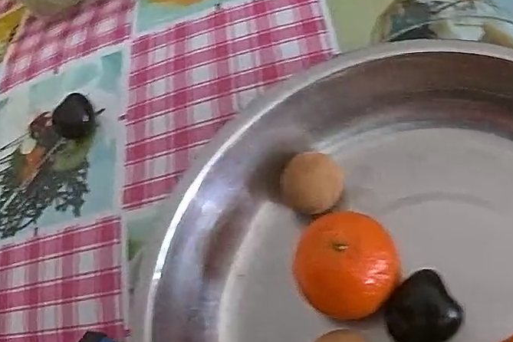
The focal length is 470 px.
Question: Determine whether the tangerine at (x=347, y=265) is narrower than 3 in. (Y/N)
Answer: Y

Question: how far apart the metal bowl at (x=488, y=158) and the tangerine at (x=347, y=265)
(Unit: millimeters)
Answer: 89

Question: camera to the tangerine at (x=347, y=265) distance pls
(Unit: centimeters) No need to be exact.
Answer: 16

